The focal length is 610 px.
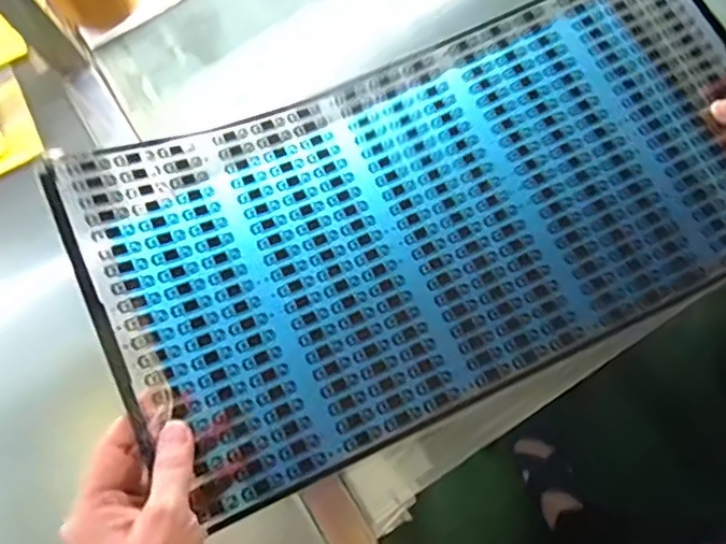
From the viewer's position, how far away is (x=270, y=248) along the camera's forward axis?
16.56 inches

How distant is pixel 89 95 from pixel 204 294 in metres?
0.29

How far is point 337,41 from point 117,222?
0.28m

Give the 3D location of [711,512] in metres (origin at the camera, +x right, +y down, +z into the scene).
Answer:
(0.637, 0.439, 1.075)

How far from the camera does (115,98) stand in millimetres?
578

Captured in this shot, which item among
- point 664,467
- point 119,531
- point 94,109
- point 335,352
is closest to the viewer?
point 119,531

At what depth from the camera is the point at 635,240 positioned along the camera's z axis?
41.2 centimetres

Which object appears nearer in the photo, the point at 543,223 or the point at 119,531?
the point at 119,531

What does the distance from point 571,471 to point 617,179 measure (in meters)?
0.92

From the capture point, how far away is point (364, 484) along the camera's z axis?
0.46 meters

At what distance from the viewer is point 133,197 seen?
0.41m

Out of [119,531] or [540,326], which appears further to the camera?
[540,326]

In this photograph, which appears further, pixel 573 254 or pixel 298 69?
pixel 298 69

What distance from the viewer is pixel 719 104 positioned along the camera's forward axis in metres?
0.42

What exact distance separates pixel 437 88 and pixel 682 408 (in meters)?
0.92

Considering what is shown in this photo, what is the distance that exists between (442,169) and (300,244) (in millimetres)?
116

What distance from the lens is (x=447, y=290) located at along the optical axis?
0.42 metres

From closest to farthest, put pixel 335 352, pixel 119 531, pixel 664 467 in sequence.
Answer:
pixel 119 531, pixel 335 352, pixel 664 467

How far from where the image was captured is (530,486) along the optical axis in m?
1.22

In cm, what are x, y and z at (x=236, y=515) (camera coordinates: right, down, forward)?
(-7.3, 14.2, 36.4)

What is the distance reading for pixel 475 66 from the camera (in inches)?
18.07

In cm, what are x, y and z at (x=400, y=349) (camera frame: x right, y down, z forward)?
(2.6, 5.2, 40.4)

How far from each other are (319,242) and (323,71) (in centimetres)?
22.2
